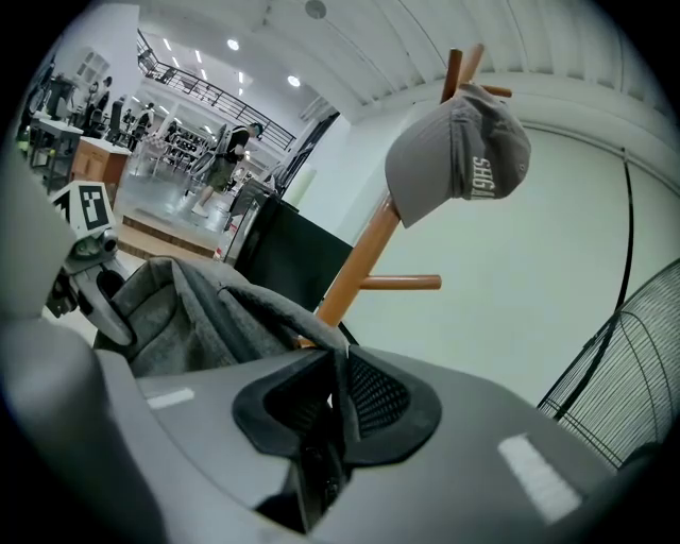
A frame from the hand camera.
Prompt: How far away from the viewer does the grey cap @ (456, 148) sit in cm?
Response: I'd say 12.4 cm.

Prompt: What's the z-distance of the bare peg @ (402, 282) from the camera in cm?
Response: The depth is 17.8 cm.

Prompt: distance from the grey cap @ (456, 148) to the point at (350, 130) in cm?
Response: I get 282.4 cm.

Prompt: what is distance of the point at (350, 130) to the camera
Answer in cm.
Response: The depth is 206.2 cm.

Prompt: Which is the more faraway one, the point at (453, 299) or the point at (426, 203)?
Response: My answer is the point at (453, 299).

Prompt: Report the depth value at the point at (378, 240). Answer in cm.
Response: That's 18.1 cm.

